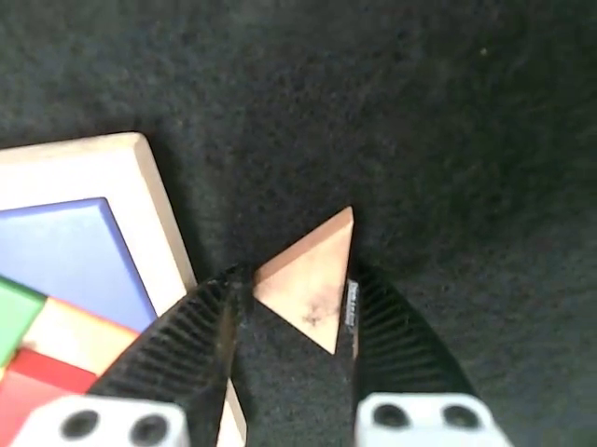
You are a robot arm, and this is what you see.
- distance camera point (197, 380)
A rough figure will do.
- roughly 8 cm
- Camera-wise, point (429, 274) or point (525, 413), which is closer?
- point (429, 274)
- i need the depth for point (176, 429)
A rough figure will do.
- roughly 7 cm
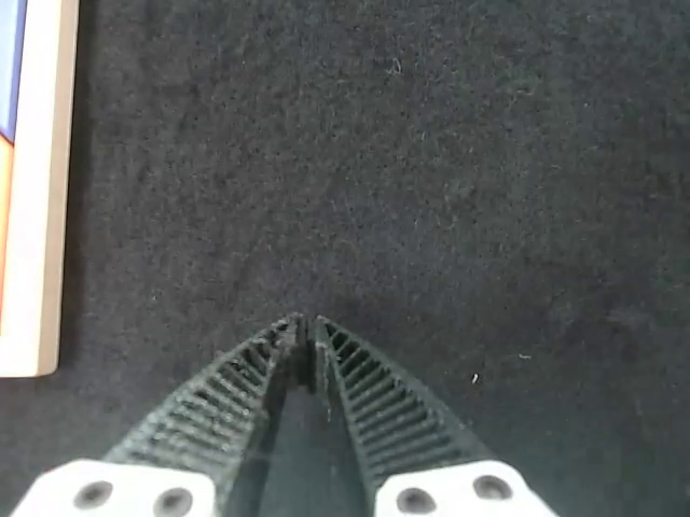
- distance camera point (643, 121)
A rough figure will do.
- roughly 15 cm
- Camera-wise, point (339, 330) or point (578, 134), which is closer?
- point (339, 330)
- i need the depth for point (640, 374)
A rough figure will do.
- roughly 15 cm
